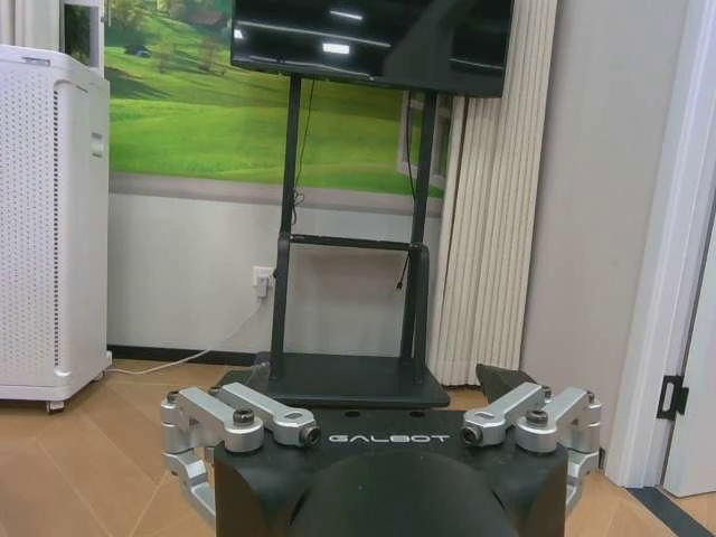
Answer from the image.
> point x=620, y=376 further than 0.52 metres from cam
yes
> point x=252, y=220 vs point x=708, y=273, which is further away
point x=252, y=220
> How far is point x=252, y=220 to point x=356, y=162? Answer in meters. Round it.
0.5 metres
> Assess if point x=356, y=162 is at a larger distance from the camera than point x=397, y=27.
yes
